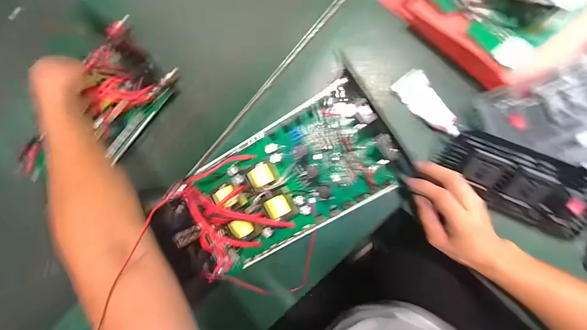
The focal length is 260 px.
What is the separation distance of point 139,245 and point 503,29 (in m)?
0.490

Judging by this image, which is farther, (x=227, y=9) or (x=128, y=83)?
(x=227, y=9)

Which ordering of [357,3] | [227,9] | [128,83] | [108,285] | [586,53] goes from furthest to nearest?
[227,9] > [128,83] > [357,3] > [586,53] > [108,285]

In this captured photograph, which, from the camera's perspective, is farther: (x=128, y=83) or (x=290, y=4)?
(x=290, y=4)

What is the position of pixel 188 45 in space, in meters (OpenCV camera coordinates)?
(-0.282, -0.322, 0.704)

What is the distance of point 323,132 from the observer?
1.364 feet

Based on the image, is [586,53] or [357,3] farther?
[357,3]

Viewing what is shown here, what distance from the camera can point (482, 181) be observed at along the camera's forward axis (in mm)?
350

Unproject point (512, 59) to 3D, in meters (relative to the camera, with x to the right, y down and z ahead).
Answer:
(0.257, -0.124, 0.307)

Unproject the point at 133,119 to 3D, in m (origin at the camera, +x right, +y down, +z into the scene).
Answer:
(-0.296, -0.085, 0.483)

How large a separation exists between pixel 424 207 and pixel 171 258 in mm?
370

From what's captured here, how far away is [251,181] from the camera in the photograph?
40.3 centimetres

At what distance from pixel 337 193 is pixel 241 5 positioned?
62.2cm

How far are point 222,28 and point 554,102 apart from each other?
0.729m

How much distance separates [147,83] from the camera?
18.11 inches

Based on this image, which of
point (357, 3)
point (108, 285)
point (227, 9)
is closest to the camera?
point (108, 285)

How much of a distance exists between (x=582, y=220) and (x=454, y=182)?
17.6 centimetres

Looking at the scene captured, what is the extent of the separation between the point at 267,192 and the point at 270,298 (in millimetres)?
190

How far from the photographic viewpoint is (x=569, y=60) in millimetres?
310

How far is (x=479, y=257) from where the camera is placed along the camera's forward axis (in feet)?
1.041

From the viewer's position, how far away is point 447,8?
32.3 cm

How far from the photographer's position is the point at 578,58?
12.16 inches

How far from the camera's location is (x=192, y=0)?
669 millimetres
